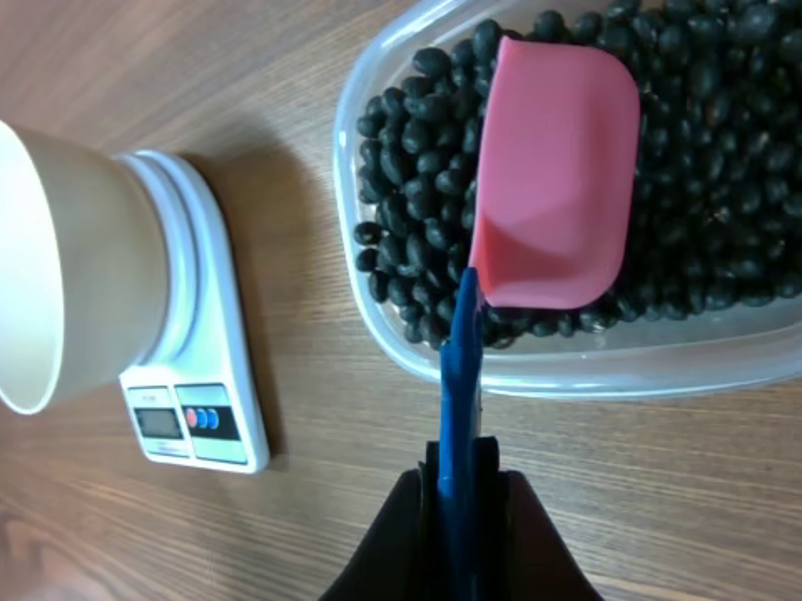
(1) How wide is the pink scoop where the fingers would close on it?
Solution: Something like 4.0 centimeters.
(2) Estimate the distance between the camera and the pink scoop.
Solution: Roughly 13.2 centimeters from the viewpoint.
(3) Checking: how far is the pink scoop seen at 560,142 from the white scale seen at 189,384?
Solution: 32.0 centimeters or so.
(4) Estimate the actual length of the pink scoop.
Solution: I'd put the pink scoop at 6.6 centimeters.
